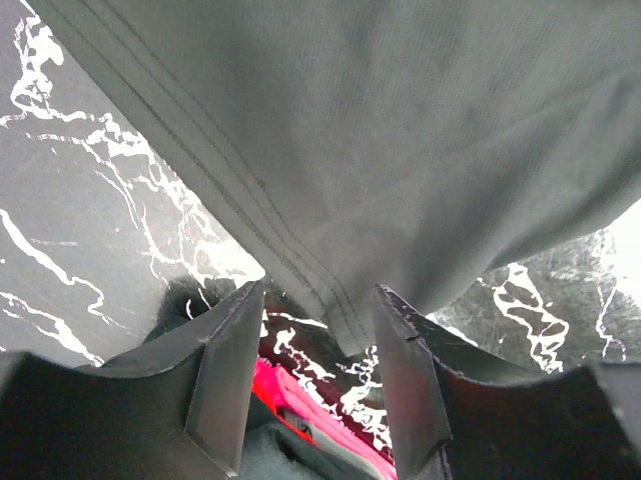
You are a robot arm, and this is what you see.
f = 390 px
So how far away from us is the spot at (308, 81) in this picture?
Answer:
17.3 centimetres.
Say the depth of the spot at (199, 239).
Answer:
21.3 centimetres.
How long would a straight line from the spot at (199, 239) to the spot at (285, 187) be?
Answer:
5.7 centimetres.
